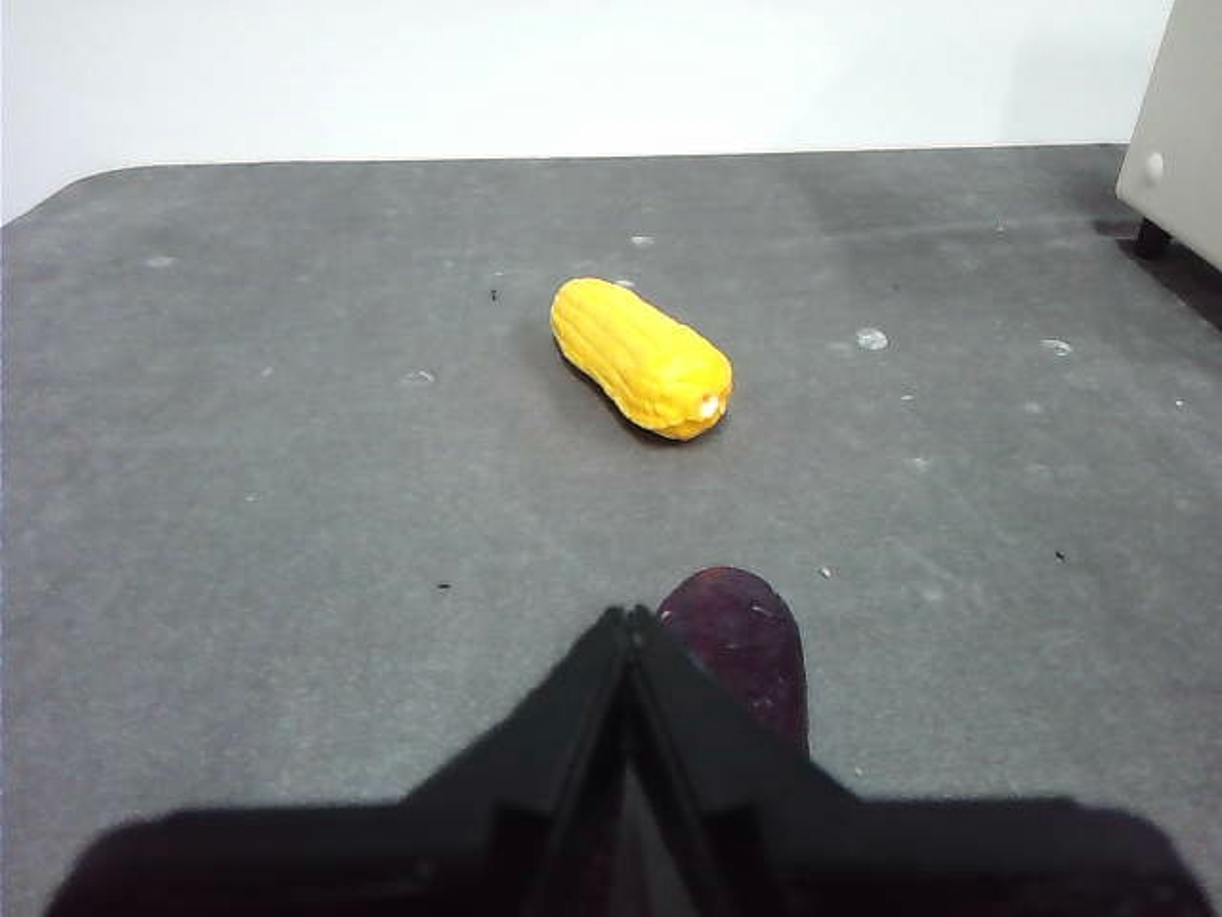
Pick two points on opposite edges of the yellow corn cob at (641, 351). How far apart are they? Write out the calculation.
Real span ~ 4.6 cm
Edge pixels: (608, 396), (668, 315)
Apparent span = sqrt((668 - 608)**2 + (396 - 315)**2) = 101 px
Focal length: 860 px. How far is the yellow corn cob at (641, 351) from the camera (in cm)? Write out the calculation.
Distance = focal length * real span / apparent span = 860 * 4.6 / 101 = 39.2 cm
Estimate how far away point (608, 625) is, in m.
0.122
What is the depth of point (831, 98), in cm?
71.8
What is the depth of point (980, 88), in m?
0.723
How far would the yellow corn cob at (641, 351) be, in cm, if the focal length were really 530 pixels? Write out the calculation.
Distance = focal length * real span / apparent span = 530 * 4.6 / 101 = 24.1 cm
